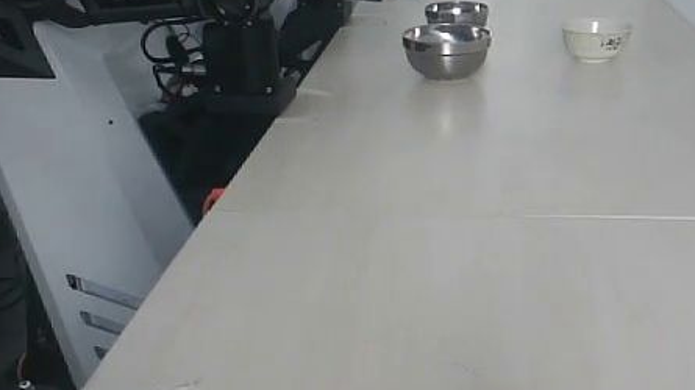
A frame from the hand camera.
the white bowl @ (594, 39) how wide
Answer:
I'd put it at 10.0 cm.
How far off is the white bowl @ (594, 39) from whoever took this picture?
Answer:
Its depth is about 123.8 cm.
